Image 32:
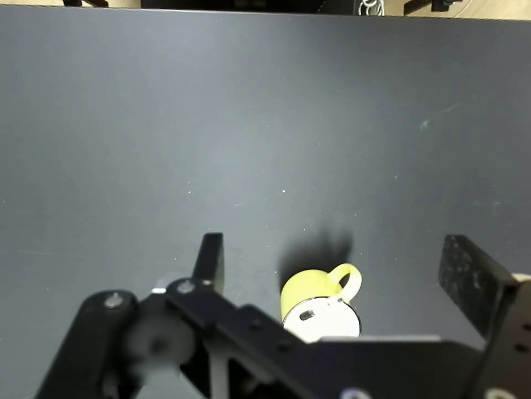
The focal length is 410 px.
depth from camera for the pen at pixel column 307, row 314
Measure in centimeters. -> 49.7 cm.
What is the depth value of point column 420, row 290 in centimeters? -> 57.5 cm.
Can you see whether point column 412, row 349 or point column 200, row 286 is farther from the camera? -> Point column 200, row 286.
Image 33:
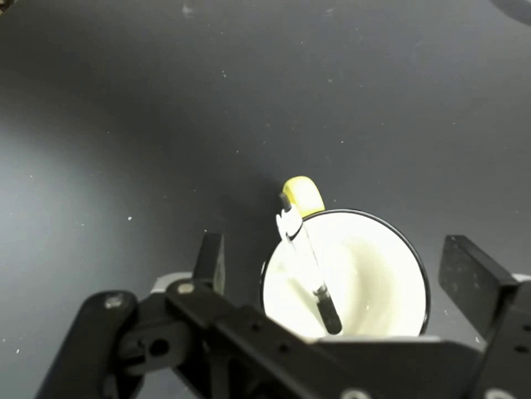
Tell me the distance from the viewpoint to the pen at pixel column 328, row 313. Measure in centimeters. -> 25.1 cm.
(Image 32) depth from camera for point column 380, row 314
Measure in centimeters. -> 58.4 cm.
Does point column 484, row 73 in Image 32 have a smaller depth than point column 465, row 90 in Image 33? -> No.
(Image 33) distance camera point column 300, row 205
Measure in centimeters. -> 24.5 cm.
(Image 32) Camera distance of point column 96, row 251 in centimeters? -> 54.1 cm.
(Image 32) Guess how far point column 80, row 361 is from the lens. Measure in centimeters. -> 8.5 cm.
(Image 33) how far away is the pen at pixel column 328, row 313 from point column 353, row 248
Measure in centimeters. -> 4.4 cm.
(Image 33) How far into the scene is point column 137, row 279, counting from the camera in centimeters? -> 30.5 cm.
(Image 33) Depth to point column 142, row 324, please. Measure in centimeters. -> 10.8 cm.
